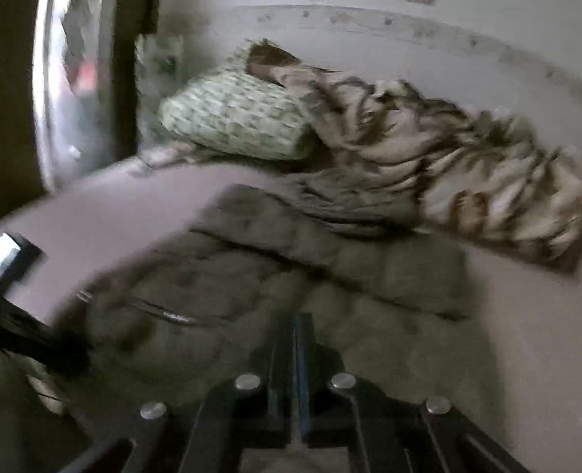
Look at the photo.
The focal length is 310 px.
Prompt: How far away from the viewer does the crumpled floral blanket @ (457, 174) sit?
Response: About 68.1 cm.

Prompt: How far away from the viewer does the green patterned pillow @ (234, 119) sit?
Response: About 77.6 cm.

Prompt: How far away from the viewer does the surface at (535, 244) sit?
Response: About 57.9 cm.

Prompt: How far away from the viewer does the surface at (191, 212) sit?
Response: About 62.8 cm.

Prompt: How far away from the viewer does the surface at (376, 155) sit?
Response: About 73.3 cm.

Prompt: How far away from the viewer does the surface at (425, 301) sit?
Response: About 40.2 cm.

